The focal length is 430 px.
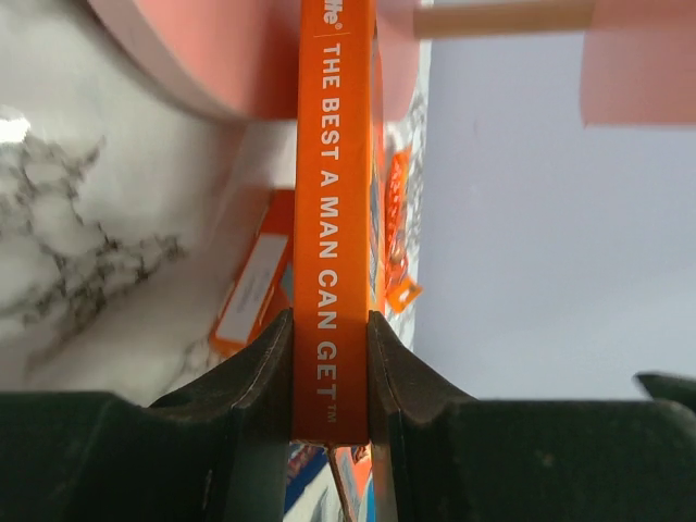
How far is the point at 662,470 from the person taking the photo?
0.03 m

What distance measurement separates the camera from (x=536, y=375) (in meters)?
0.76

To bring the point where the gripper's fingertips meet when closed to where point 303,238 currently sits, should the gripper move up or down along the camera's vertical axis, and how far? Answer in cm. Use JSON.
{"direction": "up", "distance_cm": 2.7}

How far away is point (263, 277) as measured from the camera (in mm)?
212

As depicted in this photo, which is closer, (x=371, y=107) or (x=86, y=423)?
(x=86, y=423)

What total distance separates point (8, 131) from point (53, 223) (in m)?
0.03

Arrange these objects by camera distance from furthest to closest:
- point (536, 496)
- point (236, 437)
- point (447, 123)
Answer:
point (447, 123) > point (236, 437) > point (536, 496)

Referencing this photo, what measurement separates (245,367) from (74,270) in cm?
7.9

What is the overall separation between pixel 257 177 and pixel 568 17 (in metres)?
0.31

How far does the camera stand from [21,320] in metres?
0.12

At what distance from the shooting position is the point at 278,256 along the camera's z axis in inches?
8.57

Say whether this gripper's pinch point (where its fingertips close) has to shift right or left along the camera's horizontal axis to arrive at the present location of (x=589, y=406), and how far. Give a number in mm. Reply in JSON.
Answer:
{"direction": "right", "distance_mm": 25}

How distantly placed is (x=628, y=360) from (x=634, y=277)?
0.14 metres

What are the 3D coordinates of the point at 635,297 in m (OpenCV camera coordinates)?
(0.454, 0.050, 0.672)

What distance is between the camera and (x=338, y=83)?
14.5cm

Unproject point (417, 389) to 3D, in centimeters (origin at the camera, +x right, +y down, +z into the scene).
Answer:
(1.2, 2.3, 8.0)

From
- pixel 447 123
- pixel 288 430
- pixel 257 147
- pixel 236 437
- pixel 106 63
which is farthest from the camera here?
pixel 447 123

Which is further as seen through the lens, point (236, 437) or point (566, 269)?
point (566, 269)

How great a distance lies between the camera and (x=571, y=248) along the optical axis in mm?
682

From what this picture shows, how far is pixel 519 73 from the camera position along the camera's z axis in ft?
2.10

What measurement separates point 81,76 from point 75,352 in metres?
0.09

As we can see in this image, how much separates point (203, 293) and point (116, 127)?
0.264 ft

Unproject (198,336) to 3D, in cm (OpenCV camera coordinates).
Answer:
(-7.0, 3.2, 19.6)

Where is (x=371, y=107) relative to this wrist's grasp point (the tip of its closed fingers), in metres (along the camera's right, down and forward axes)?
(0.014, -0.075, 0.001)

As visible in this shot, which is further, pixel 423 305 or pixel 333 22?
pixel 423 305

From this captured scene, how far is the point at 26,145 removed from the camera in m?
0.12

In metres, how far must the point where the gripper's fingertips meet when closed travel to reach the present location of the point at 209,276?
0.08
